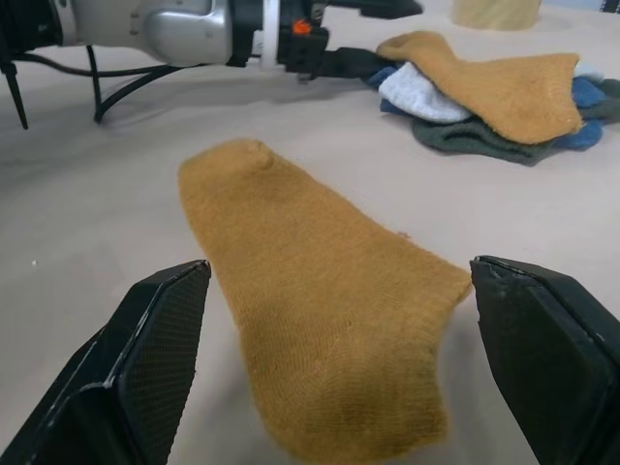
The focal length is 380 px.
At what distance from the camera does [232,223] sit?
0.18 metres

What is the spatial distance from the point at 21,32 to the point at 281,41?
0.16m

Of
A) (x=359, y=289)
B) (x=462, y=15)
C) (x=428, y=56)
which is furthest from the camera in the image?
(x=462, y=15)

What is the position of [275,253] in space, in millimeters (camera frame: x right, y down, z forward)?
(-13, 9, 164)

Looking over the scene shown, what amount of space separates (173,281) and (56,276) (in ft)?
0.39

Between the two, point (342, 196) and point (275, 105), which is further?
point (275, 105)

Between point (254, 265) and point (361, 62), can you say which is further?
point (361, 62)

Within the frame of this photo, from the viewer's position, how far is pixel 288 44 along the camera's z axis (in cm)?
26.8

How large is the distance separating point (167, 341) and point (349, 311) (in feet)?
0.26

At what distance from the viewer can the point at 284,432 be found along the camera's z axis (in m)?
0.11

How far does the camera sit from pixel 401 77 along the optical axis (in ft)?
0.86

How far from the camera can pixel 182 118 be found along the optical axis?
0.29 metres

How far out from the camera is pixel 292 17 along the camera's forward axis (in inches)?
10.22

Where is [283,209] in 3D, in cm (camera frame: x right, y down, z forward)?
(-1.0, -1.0, 18.3)

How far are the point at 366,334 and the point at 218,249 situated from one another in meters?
0.07

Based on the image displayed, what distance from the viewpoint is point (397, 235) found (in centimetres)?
17.2

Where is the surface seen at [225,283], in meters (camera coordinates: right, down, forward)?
(-0.032, 0.021, 0.154)

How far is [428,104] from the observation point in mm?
255

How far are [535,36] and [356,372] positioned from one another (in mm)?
483

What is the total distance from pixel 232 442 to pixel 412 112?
0.23 metres

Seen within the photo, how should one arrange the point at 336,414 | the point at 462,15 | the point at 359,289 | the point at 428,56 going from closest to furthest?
the point at 336,414 < the point at 359,289 < the point at 428,56 < the point at 462,15

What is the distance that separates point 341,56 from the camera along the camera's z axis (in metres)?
0.30
